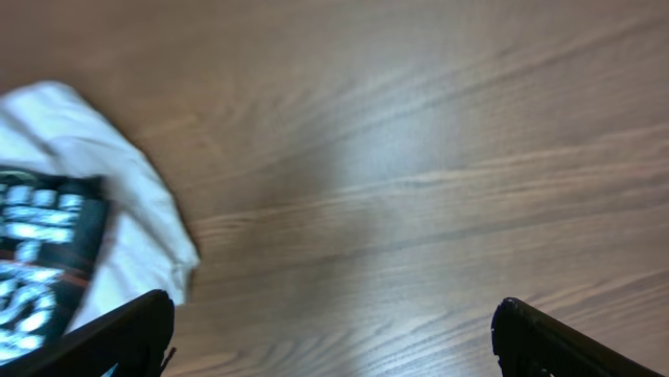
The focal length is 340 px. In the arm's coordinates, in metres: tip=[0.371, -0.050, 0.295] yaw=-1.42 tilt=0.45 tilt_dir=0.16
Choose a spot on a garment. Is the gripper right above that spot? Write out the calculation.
Garment: at (59, 140)
Going straight down, the gripper lands at: (336, 217)
Error right in the picture: about -0.280 m
Error up in the picture: about 0.080 m
Picture right, in the arm's axes = (cos(yaw), sin(yaw)) = (cos(-1.42), sin(-1.42)) = (0.150, -0.989)
Picture up, in the arm's axes = (-sin(yaw), cos(yaw)) = (0.989, 0.150)
Move = error right * picture right + error up * picture up = -0.280 * (0.150, -0.989) + 0.080 * (0.989, 0.150) = (0.037, 0.289) m
Target = tip + move = (0.371, -0.050) + (0.037, 0.289) = (0.408, 0.239) m
Length of the move = sqrt(0.037^2 + 0.289^2) = 0.291 m
Lined up (within 0.02 m)? 0.291 >= 0.02, so no
